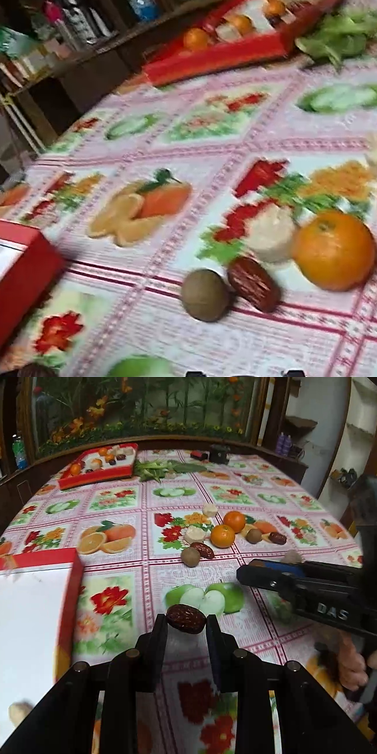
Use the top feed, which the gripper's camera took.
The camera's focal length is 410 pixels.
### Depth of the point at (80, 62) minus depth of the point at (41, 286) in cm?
about 132.7 cm

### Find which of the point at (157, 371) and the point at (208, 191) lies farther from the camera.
the point at (208, 191)

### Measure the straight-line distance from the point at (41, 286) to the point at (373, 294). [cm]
about 19.8 cm

